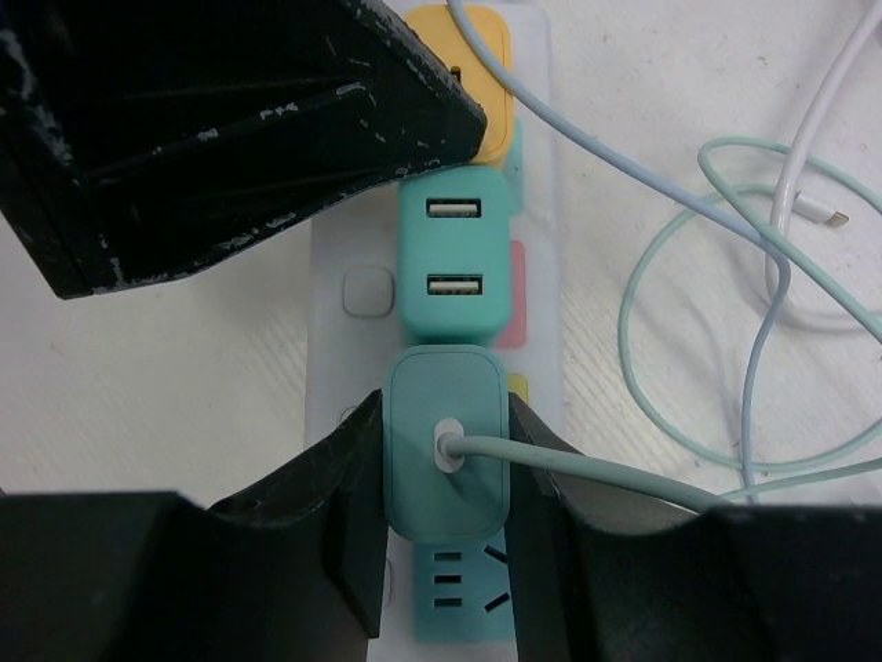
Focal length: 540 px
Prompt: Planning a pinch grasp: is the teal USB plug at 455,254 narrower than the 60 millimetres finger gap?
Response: Yes.

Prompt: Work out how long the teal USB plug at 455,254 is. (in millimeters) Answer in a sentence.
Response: I make the teal USB plug at 455,254 about 41 millimetres.

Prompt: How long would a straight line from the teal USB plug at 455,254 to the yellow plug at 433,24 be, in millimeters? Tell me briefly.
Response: About 60 millimetres, straight-line.

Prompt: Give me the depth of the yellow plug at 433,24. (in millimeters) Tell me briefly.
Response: About 134 millimetres from the camera.

